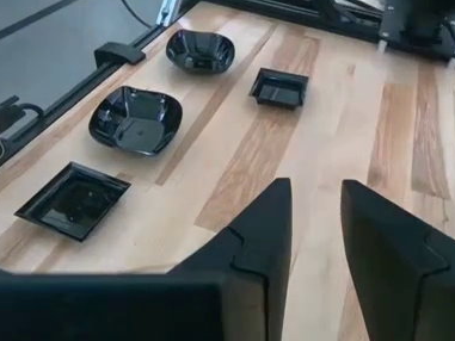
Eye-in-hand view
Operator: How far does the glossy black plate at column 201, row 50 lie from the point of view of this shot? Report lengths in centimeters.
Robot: 50.6 centimeters
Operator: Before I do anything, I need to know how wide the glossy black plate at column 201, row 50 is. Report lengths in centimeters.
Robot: 8.6 centimeters
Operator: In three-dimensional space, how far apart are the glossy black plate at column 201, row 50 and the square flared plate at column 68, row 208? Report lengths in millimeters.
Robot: 263 millimeters
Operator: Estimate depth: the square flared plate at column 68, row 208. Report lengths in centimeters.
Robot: 31.5 centimeters
